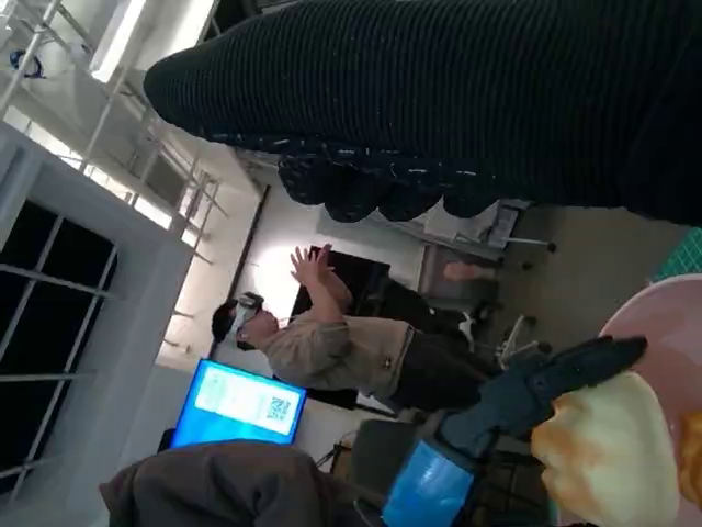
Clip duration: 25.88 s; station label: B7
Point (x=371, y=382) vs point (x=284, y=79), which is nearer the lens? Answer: point (x=284, y=79)
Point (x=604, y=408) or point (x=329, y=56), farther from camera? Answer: point (x=604, y=408)
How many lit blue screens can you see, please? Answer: One
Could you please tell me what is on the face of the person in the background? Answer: A headset over the eyes
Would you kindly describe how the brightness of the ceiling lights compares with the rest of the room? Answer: The ceiling lights are very bright, while much of the room looks rather dim.
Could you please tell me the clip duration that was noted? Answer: The clip duration is 25.88 s.
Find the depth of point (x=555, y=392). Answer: 24.3 cm
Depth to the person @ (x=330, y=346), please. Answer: 130.9 cm
